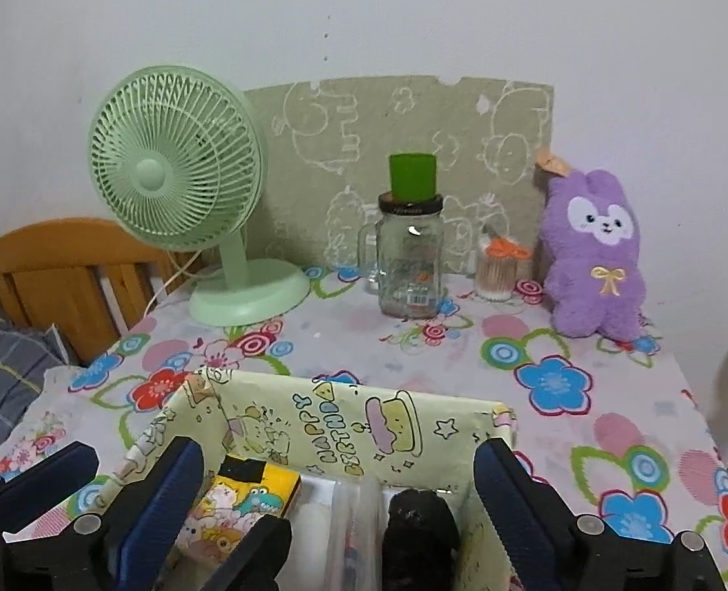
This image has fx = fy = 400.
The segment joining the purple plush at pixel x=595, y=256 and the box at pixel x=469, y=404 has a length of 31 centimeters.
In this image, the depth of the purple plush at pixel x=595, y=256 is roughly 40 centimeters.
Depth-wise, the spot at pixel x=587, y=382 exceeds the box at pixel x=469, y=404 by 14 centimeters.
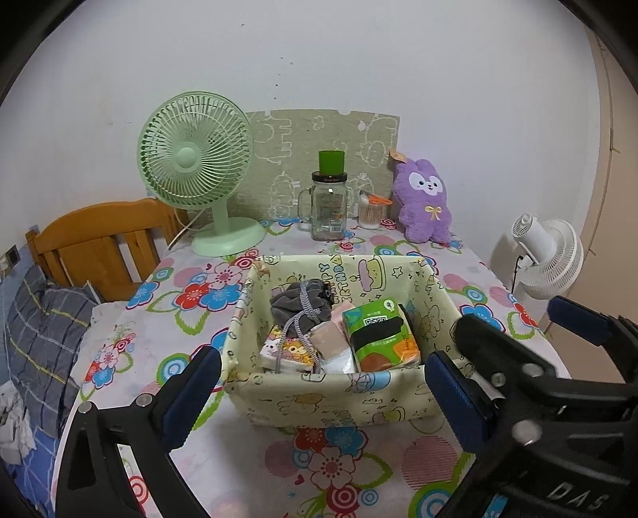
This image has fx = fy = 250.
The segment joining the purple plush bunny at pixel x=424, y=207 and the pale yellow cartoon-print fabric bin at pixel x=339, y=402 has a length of 47 centimeters.
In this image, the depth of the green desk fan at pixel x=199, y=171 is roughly 33 centimeters.
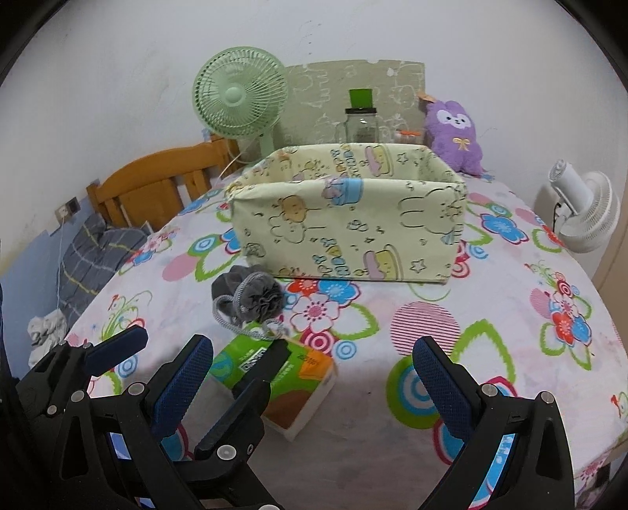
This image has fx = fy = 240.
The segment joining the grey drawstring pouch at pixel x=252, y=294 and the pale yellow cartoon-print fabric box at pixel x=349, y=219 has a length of 9 centimeters.
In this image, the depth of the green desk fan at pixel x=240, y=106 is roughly 39 centimeters.
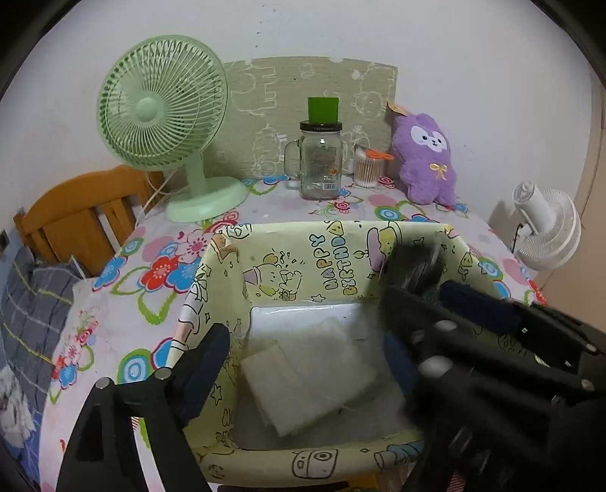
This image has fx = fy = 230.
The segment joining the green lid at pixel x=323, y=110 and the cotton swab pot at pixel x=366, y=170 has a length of 17 centimeters.
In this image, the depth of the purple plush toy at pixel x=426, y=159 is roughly 38 centimeters.
